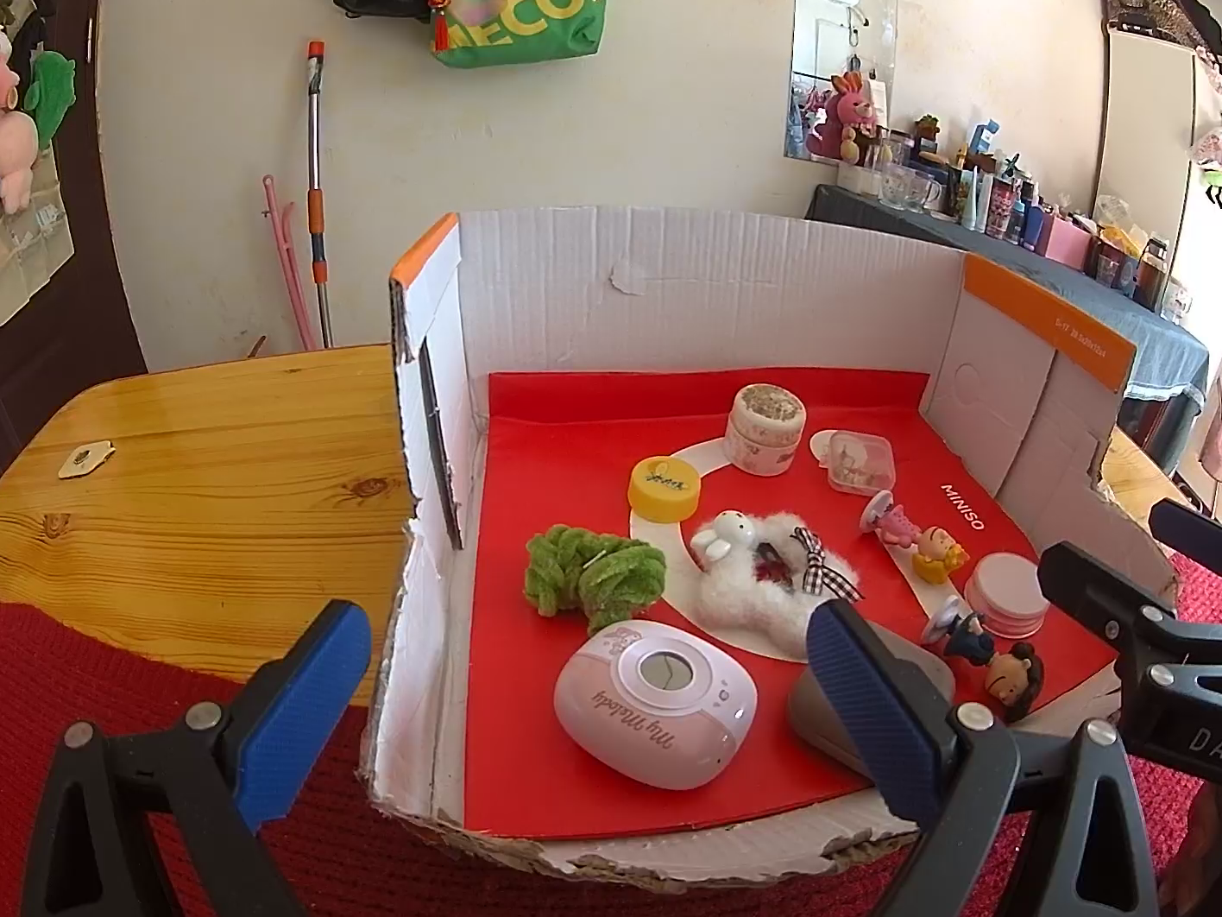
Q1. which one is more distant the yellow bottle cap or the fluffy white sheep toy at (733, 599)
A1. yellow bottle cap

Q2. width of the yellow bottle cap? Give it in cm. Round it.
A2. 3

Q3. How far from the cut-down cardboard box at (536, 287) is the yellow bottle cap at (665, 486)? Give it in cm. Round it.
A3. 11

